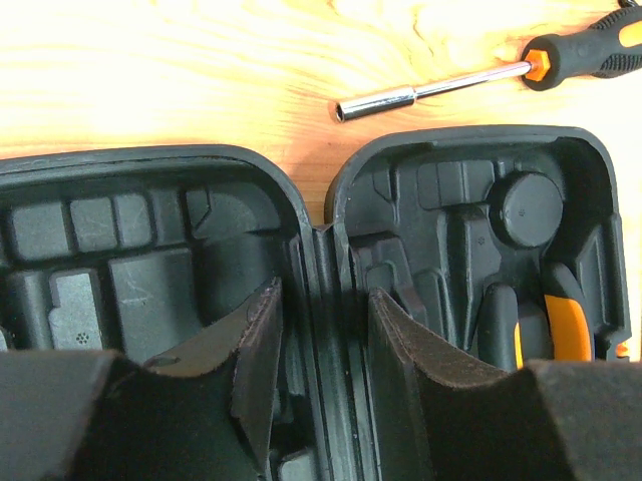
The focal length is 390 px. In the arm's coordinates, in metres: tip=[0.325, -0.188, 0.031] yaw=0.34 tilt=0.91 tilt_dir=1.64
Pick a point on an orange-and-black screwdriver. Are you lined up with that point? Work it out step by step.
Orange-and-black screwdriver: pixel (605, 50)
Where the gripper would land if it went straight down: (325, 292)
Error right in the picture ≈ 0.137 m
Error up in the picture ≈ 0.114 m
Picture right, in the arm's axes = (cos(yaw), sin(yaw)) = (cos(0.34), sin(0.34)) = (0.943, 0.333)
Picture up, in the arm's axes = (-sin(yaw), cos(yaw)) = (-0.333, 0.943)
Move = error right × picture right + error up × picture up = 0.137 × (0.943, 0.333) + 0.114 × (-0.333, 0.943) = (0.091, 0.153) m
Goal = tip + move = (0.325, -0.188) + (0.091, 0.153) = (0.416, -0.035) m
Length of the move = √(0.091² + 0.153²) = 0.178 m
Lined up (within 0.02 m)? 0.178 ≥ 0.02, so no
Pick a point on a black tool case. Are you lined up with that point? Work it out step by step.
Black tool case: pixel (132, 248)
Where the gripper would land if it went straight down: (325, 292)
Error right in the picture ≈ -0.068 m
Error up in the picture ≈ 0.015 m
Picture right, in the arm's axes = (cos(yaw), sin(yaw)) = (cos(0.34), sin(0.34)) = (0.943, 0.333)
Picture up, in the arm's axes = (-sin(yaw), cos(yaw)) = (-0.333, 0.943)
Move = error right × picture right + error up × picture up = -0.068 × (0.943, 0.333) + 0.015 × (-0.333, 0.943) = (-0.069, -0.008) m
Goal = tip + move = (0.325, -0.188) + (-0.069, -0.008) = (0.256, -0.196) m
Length of the move = √((-0.069)² + (-0.008)²) = 0.069 m
Lined up (within 0.02 m)? 0.069 ≥ 0.02, so no
